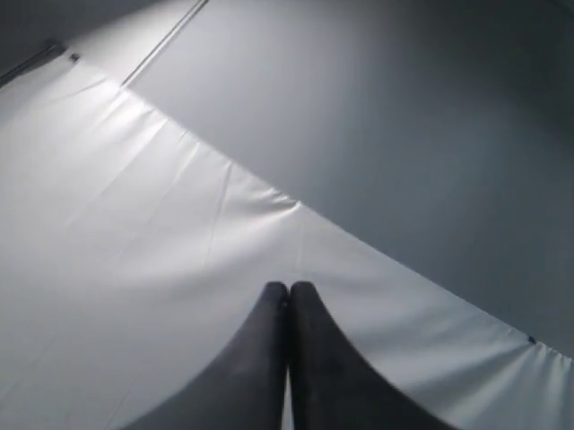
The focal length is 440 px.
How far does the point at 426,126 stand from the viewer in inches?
44.33

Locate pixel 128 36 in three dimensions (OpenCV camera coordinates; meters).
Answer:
(-0.393, -0.399, 1.117)

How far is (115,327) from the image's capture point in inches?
30.35

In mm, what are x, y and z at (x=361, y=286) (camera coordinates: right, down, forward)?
(161, 192, 932)

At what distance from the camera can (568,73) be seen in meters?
1.249

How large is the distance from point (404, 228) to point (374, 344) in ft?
0.935

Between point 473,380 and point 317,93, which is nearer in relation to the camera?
point 473,380

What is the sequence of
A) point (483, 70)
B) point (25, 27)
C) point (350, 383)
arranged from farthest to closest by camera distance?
point (483, 70), point (25, 27), point (350, 383)

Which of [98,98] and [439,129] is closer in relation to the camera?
[98,98]

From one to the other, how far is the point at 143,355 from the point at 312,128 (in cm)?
62.3

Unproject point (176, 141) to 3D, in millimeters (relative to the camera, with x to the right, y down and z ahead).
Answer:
(-242, -118, 977)

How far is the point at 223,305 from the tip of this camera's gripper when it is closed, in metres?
0.741

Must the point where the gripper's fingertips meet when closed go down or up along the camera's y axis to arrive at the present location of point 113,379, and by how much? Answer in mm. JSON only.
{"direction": "down", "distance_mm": 273}

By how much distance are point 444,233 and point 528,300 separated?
0.254 meters

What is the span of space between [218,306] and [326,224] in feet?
0.981

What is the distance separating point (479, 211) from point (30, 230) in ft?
3.213

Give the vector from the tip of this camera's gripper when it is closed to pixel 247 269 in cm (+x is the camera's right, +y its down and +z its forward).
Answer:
(-7.6, 11.5, 75.6)

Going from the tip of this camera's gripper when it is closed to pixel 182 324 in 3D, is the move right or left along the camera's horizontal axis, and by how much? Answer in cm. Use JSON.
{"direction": "left", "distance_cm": 18.7}

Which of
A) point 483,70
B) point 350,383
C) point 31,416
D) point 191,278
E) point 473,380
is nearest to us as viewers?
point 350,383

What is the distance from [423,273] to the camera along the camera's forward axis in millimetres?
1025

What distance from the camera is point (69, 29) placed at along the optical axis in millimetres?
1079

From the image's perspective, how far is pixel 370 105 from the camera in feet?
3.662

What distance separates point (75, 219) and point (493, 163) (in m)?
0.982

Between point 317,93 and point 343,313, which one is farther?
point 317,93

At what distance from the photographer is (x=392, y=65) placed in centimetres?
115.5

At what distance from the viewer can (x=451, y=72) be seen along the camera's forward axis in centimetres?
118.4

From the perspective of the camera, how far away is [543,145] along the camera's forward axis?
3.885 feet
